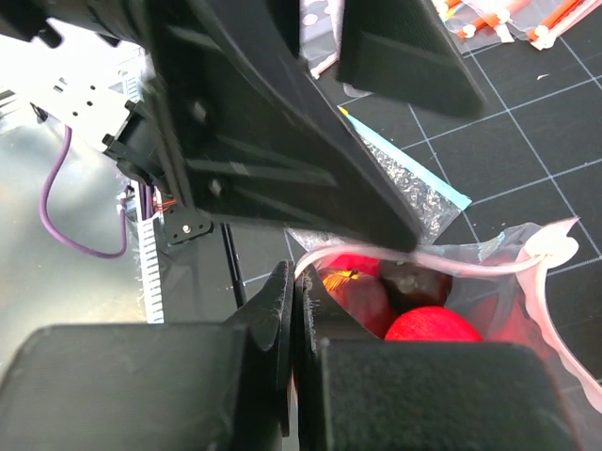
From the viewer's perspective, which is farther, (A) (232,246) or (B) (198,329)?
(A) (232,246)

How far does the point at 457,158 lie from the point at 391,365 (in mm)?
484

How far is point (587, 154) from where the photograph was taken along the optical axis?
0.429m

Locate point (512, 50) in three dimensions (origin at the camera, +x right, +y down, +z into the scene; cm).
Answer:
(28.7, -23.9, 49.8)

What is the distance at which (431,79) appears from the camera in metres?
0.173

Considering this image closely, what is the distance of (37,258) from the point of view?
573mm

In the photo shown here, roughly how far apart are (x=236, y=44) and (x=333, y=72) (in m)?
0.513

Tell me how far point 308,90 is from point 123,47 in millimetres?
721

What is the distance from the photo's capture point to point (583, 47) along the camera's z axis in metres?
0.475

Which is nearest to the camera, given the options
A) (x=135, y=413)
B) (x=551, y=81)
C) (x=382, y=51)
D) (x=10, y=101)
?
(x=135, y=413)

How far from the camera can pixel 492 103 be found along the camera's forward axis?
1.572 feet

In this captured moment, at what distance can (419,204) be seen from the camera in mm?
456

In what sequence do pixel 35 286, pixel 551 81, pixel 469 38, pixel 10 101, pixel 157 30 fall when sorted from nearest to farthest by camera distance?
pixel 157 30 < pixel 551 81 < pixel 469 38 < pixel 35 286 < pixel 10 101

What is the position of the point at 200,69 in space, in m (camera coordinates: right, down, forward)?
(-0.028, -0.043, 0.101)

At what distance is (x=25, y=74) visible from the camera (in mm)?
358

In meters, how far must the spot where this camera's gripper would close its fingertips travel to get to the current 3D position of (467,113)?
0.111

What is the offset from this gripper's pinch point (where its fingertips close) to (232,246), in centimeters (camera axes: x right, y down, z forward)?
(-9.1, 1.1, 35.1)

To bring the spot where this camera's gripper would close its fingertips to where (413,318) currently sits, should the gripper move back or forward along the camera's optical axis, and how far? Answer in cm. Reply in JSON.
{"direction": "forward", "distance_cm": 12.2}

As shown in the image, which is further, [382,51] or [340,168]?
[382,51]

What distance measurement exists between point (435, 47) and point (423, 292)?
0.198m

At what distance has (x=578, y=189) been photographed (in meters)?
0.418

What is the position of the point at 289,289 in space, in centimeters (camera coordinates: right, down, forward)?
(-0.4, 1.9, 10.7)

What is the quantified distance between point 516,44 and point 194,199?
21.79 inches

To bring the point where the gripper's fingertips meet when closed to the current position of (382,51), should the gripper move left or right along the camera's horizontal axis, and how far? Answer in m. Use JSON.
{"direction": "right", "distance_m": 0.041}

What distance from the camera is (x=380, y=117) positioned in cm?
51.2

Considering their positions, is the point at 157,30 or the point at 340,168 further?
the point at 340,168

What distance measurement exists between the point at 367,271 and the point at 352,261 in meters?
0.015
